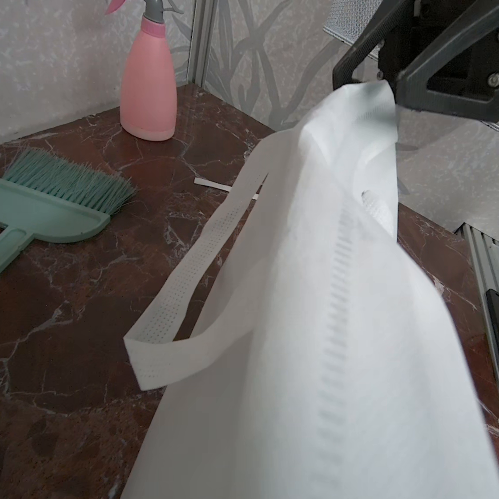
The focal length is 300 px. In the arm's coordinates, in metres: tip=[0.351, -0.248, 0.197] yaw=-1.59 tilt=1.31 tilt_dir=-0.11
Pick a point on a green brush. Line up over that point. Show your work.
Green brush: pixel (54, 201)
Spot straight below the gripper: below the image
Error right in the image ~ -0.217 m
Error up in the image ~ 0.242 m
Image right, in the arm's axes = (cos(yaw), sin(yaw)) = (cos(-1.59), sin(-1.59)) = (-0.019, -1.000)
Image up, in the arm's axes = (-sin(yaw), cos(yaw)) = (1.000, -0.019)
Move = error right * image right + error up * image up = -0.217 * (-0.019, -1.000) + 0.242 * (1.000, -0.019) = (0.246, 0.212) m
Target = tip + move = (0.351, -0.248) + (0.246, 0.212) = (0.597, -0.036) m
Distance to move = sqrt(0.246**2 + 0.212**2) = 0.325 m
Lined up already (within 0.02 m)? 0.325 >= 0.02, so no
